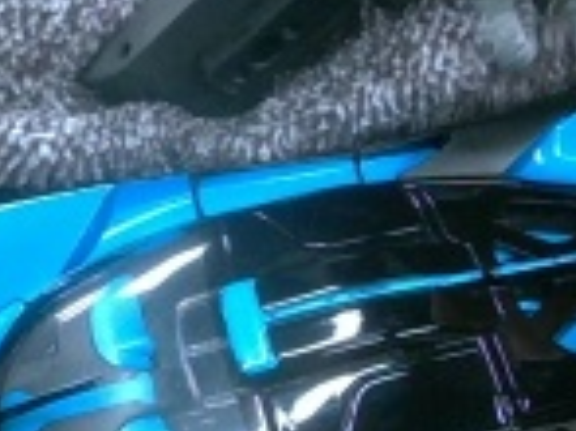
[request] Give the depth of the spot at (323, 197) relative to the camera.
[reply] 114 millimeters.
[request] Which one is less deep in the scene, the spot at (389, 331) or the spot at (205, 92)?
[reply] The spot at (389, 331).
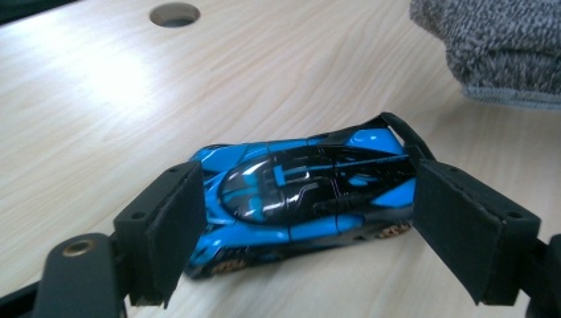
[request] Give the depth of the spot at (302, 94) relative to the camera.
[reply] 230 millimeters.
[request] Which one is less deep in the scene, the spot at (226, 178) or the spot at (508, 122)?
[reply] The spot at (226, 178).
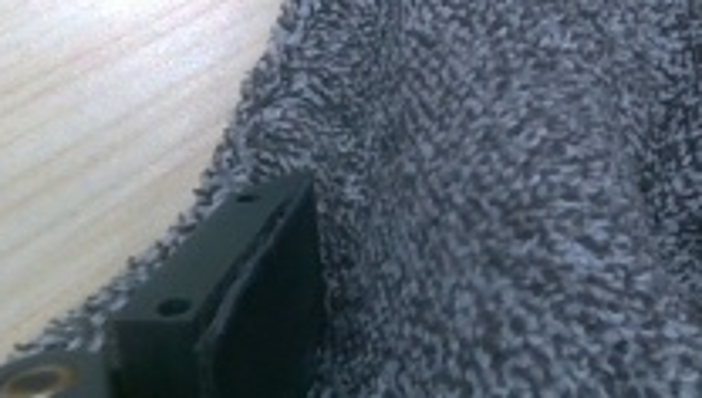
[request] Give the depth of the spot at (18, 173) relative to the camera.
[reply] 136 millimeters.
[request] Which one is less deep in the scene, the spot at (480, 139) or the spot at (5, 224)?
[reply] The spot at (480, 139).
